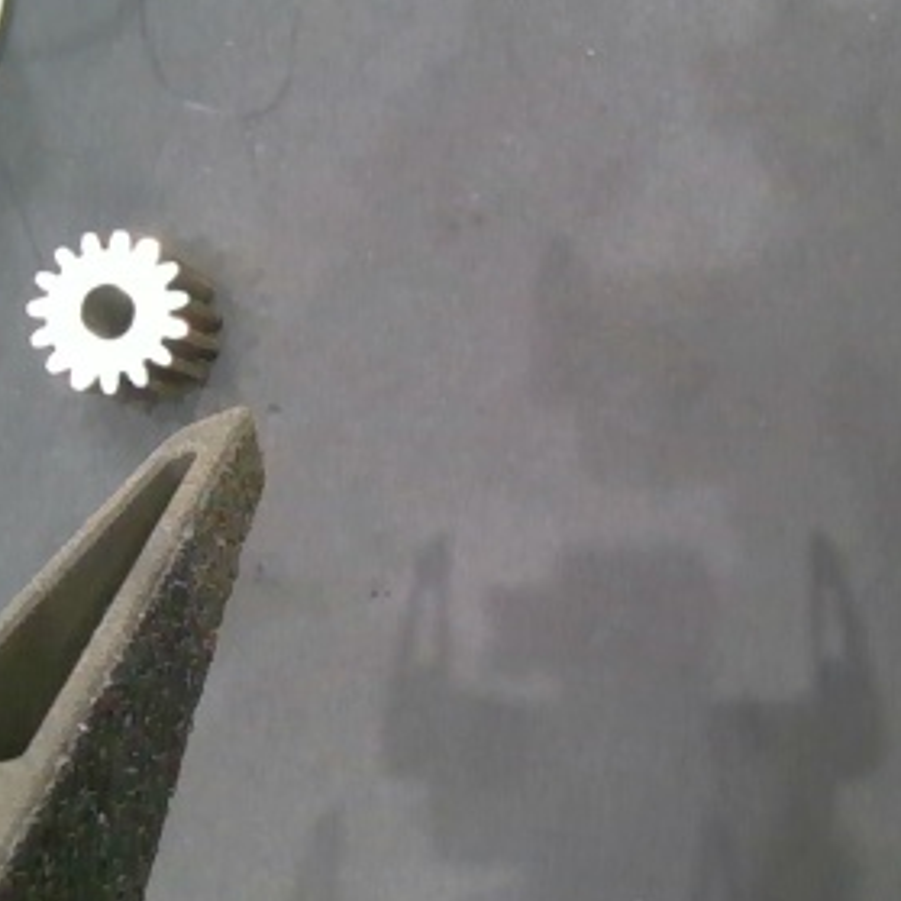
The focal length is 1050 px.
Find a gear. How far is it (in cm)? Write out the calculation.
Pixel: (134, 327)
Edges: (30, 311), (211, 311)
Apparent size = 211 - 30 = 181 px
Physical size: about 4.5 cm
Depth = focal length * physical size / apparent size = 1050 * 4.5 / 181 = 26.1 cm
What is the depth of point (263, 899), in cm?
28.6
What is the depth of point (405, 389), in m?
0.290
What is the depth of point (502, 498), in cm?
28.8
